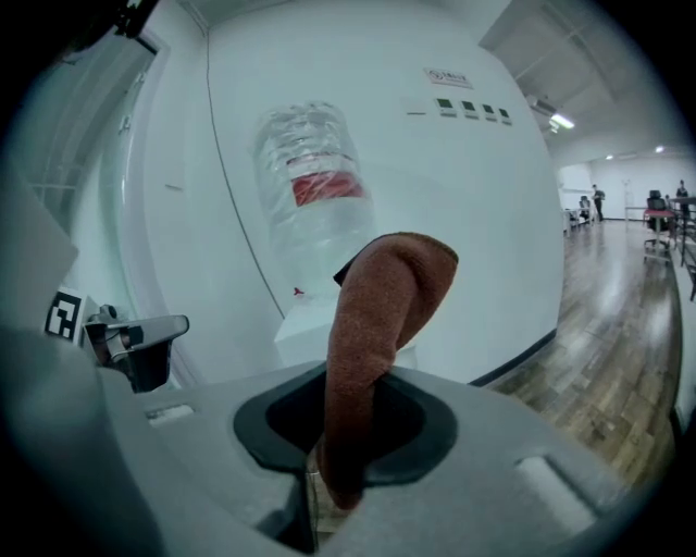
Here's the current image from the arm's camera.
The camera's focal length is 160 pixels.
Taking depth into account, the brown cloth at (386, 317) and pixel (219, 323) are 74.5 cm apart.
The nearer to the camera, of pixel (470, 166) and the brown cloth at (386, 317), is the brown cloth at (386, 317).
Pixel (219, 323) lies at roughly 55.7 cm from the camera.
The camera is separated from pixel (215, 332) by 56.0 cm.
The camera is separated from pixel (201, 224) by 48.1 cm.
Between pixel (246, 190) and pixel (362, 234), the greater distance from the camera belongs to pixel (246, 190).
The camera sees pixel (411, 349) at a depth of 31.7 cm.
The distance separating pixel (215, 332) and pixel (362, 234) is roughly 70.7 cm.
